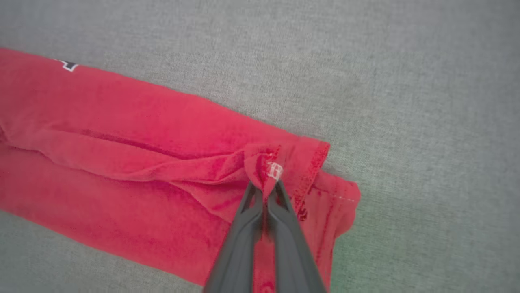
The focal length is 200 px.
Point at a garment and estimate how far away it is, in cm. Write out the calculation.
Position in the image: (132, 160)
Endpoints: (132, 260), (190, 95)
Size in pixels = √((190 − 132)² + (260 − 95)²) = 175 px
Actual size ≈ 12.6 cm
Depth = focal length × actual size / size in pixels = 200 × 12.6 / 175 = 14.4 cm
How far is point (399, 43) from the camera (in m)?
0.155
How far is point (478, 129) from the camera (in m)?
0.136
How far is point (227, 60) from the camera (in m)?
0.163
